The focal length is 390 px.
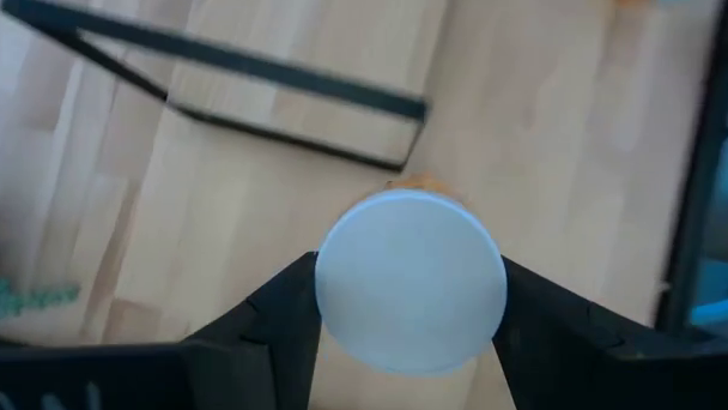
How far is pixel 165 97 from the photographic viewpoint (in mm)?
313

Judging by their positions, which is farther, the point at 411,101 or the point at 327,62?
the point at 327,62

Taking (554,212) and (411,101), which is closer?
(411,101)

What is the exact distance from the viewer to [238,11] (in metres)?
0.314

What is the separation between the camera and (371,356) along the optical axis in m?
0.092

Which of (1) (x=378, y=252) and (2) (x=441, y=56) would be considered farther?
(2) (x=441, y=56)

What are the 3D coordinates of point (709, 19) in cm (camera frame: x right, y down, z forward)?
(31.5, -16.9, 34.7)

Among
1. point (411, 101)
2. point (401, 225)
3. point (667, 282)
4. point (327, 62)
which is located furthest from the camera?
point (667, 282)

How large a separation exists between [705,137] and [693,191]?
0.163 ft

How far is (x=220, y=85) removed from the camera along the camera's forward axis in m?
0.311

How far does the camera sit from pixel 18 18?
180mm

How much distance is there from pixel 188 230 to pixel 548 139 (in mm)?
335

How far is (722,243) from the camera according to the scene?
33.4 cm

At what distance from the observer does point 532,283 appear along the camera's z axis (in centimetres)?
8.3

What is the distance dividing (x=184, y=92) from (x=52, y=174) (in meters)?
0.165

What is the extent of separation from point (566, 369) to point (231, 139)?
13.37 inches

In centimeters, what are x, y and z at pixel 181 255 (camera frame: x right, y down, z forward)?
(-16.5, 4.6, 35.1)

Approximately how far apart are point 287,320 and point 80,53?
24.3 cm

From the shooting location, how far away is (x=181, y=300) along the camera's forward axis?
0.349m

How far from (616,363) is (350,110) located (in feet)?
0.898

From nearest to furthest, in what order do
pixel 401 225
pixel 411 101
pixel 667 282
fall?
pixel 401 225 → pixel 411 101 → pixel 667 282

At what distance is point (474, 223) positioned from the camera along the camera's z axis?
0.085 meters

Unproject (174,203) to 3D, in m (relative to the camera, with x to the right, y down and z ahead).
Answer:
(-0.173, -0.002, 0.354)
